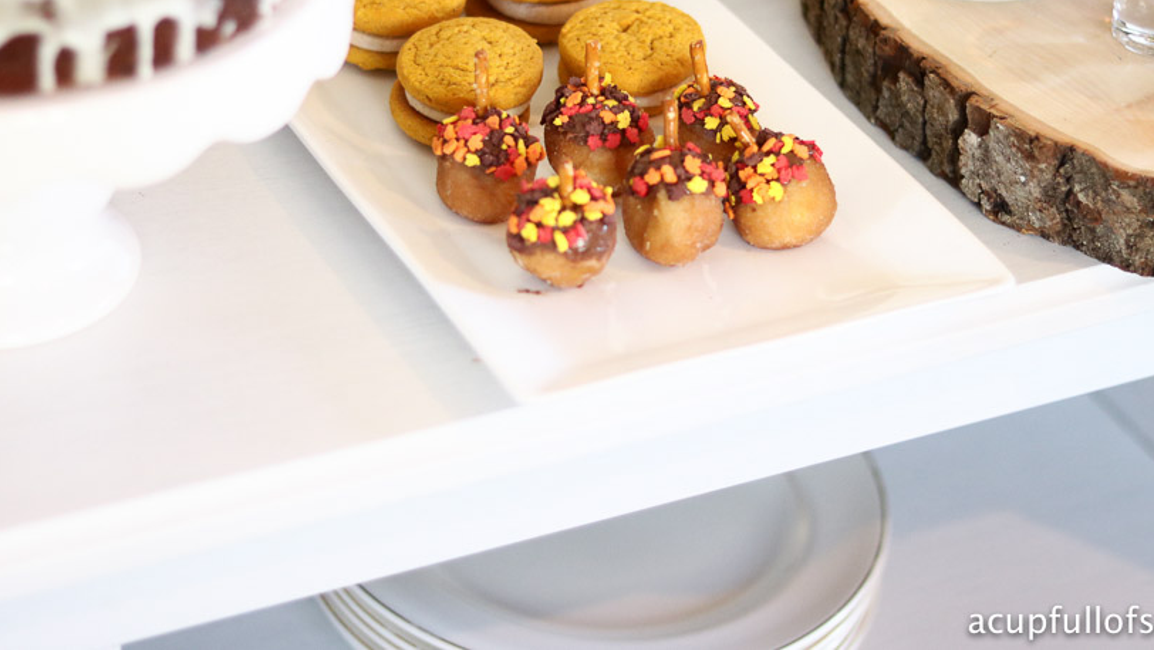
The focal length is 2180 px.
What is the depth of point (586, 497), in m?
0.742
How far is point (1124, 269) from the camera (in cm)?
78.7
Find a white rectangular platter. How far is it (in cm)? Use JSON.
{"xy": [634, 289], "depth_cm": 75.2}
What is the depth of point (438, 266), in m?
0.749
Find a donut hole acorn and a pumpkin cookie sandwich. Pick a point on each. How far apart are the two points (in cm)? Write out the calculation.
Donut hole acorn: pixel (483, 155), depth ≈ 76.1 cm
Pumpkin cookie sandwich: pixel (456, 73), depth ≈ 79.6 cm
Difference across the image ≈ 3.3 cm
Depth difference = 79.6 - 76.1 = 3.5 cm
Straight-line distance = √(difference across the image² + depth difference²) = √(3.3² + 3.5²) = 4.8 cm
